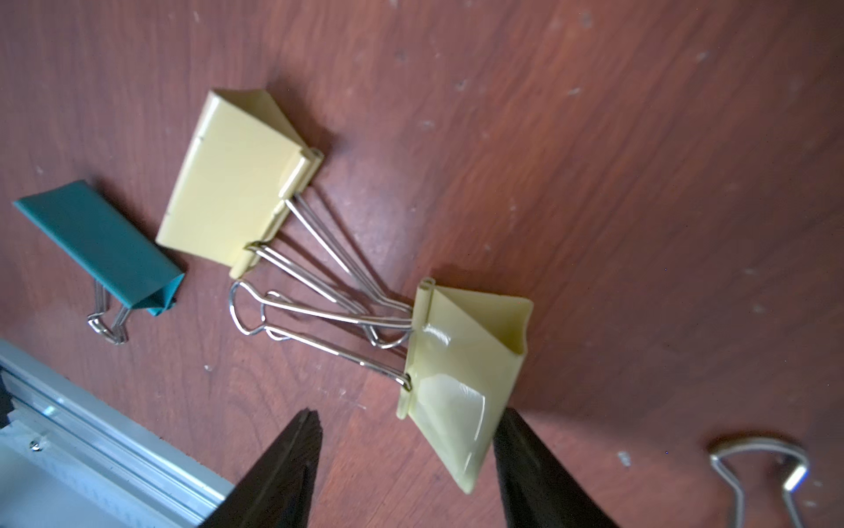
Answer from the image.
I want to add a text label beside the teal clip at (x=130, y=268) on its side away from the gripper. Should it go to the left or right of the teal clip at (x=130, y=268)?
left

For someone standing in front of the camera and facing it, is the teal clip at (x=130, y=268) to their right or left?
right

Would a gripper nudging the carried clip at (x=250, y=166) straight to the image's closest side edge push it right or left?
left

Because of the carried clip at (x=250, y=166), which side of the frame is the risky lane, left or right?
left

